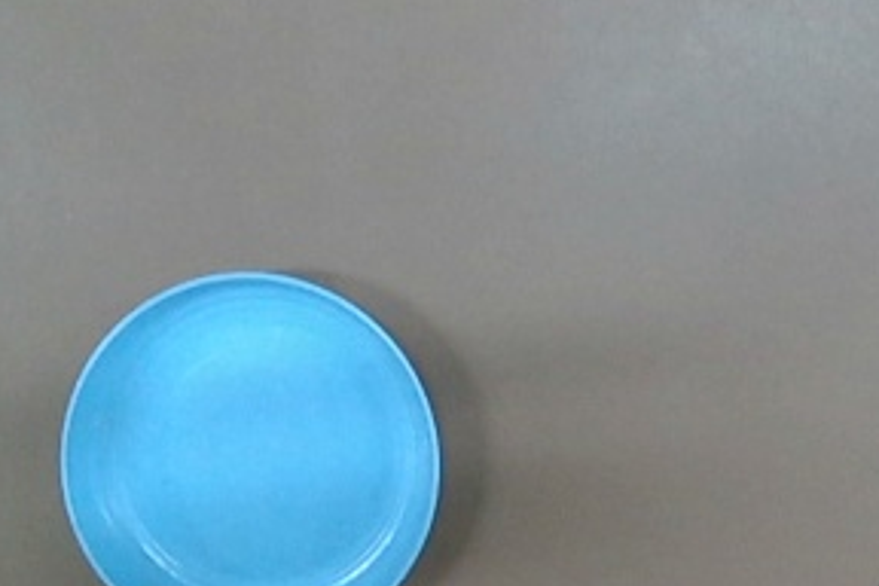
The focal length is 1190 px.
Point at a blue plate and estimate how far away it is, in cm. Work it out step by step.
Position in the image: (251, 434)
Edges: (62, 463), (437, 463)
Size in pixels = 437 − 62 = 375 px
Real size ≈ 19.7 cm
Distance = focal length × real size / size in pixels = 1190 × 19.7 / 375 = 62.5 cm
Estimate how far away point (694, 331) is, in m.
0.622
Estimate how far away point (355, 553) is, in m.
0.625
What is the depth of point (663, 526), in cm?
62.5
